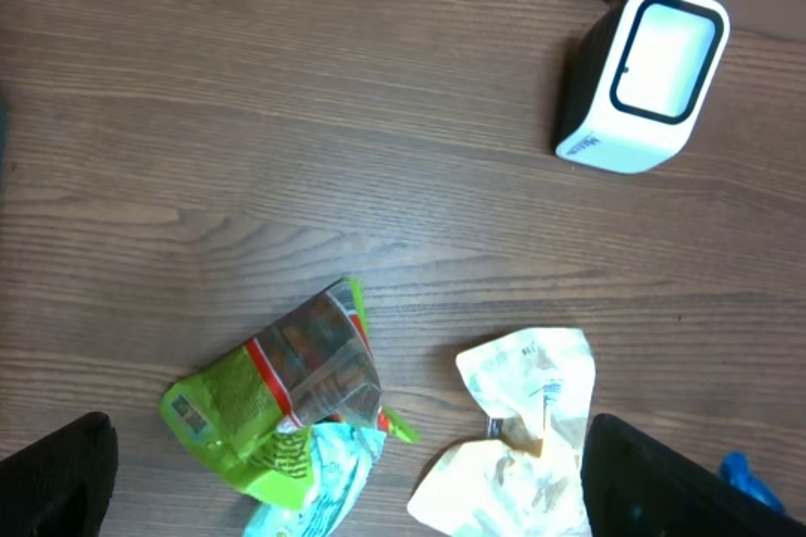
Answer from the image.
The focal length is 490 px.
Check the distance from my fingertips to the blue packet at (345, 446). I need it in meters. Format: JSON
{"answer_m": 0.263}
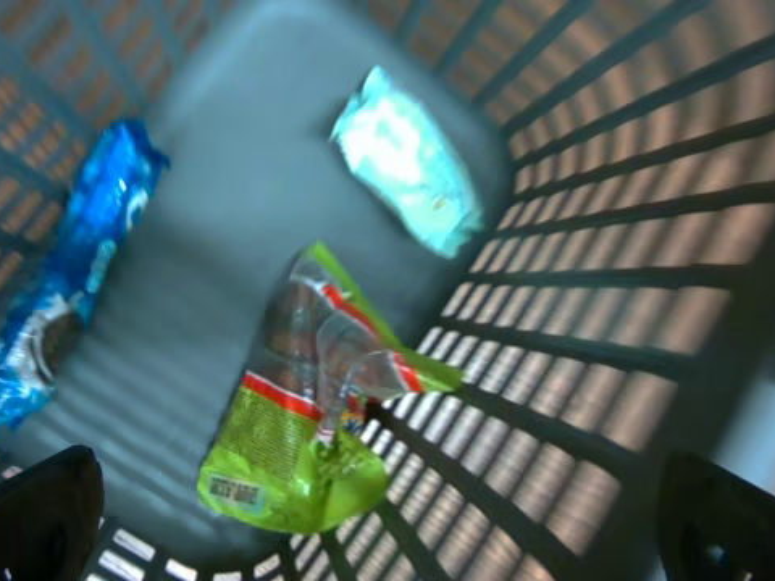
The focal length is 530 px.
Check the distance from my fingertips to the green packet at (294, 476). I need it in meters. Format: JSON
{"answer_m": 0.222}
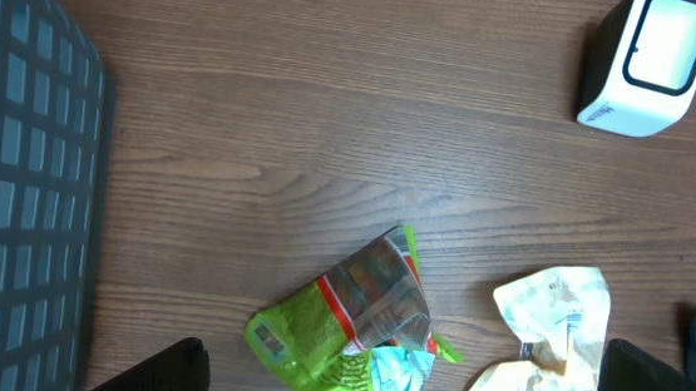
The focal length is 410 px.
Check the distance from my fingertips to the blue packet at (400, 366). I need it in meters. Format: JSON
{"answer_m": 0.266}
